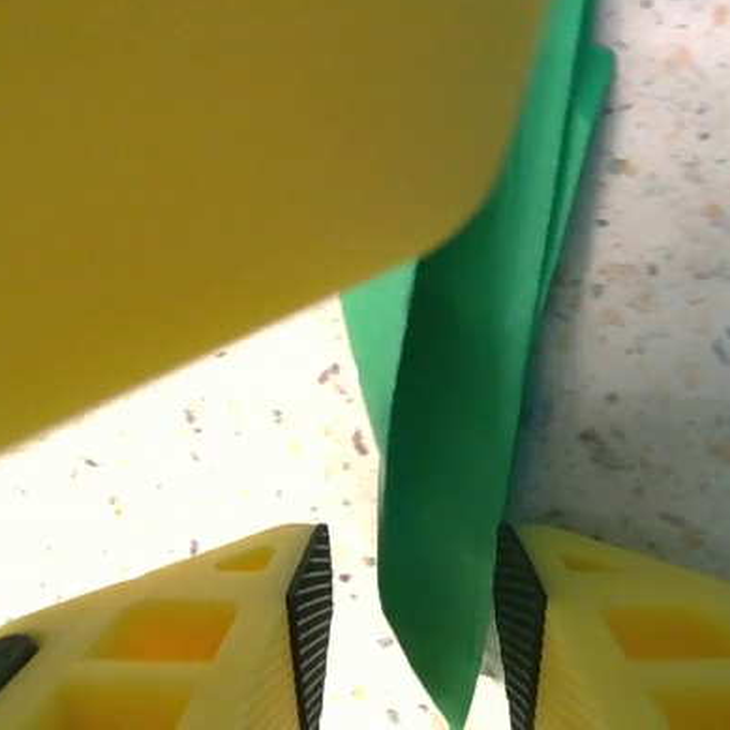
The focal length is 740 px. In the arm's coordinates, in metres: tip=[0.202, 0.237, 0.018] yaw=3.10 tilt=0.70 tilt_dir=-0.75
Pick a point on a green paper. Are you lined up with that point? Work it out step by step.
Green paper: pixel (443, 327)
Spot straight below the gripper: (454, 534)
Error right in the image ≈ 0.000 m
Error up in the image ≈ 0.029 m
Image right, in the arm's axes = (cos(yaw), sin(yaw)) = (cos(3.10), sin(3.10)) = (-0.999, 0.042)
Image up, in the arm's axes = (-sin(yaw), cos(yaw)) = (-0.042, -0.999)
Move = error right · image right + error up · image up = 0.000 · (-0.999, 0.042) + 0.029 · (-0.042, -0.999) = (-0.001, -0.029) m
Goal = tip + move = (0.202, 0.237) + (-0.001, -0.029) = (0.201, 0.208) m
Distance to move = √((-0.001)² + (-0.029)²) = 0.029 m
Lined up (within 0.02 m)? 0.029 ≥ 0.02, so no
